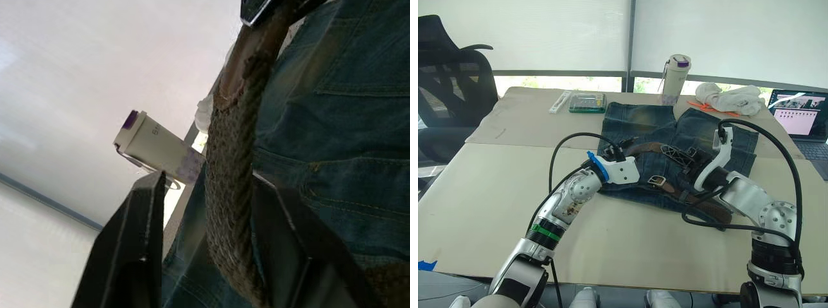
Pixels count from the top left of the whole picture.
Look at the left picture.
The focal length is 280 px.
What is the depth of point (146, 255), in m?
0.061
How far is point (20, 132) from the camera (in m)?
0.744
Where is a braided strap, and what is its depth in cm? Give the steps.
Pixel: (233, 183)
Edge pixels: (234, 288), (259, 26)
Apparent size = √((259 − 234)² + (288 − 26)²) = 263 px
Real size ≈ 7.7 cm
Distance from the camera = focal length × real size / apparent size = 280 × 7.7 / 263 = 8.2 cm
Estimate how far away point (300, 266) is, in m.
0.062
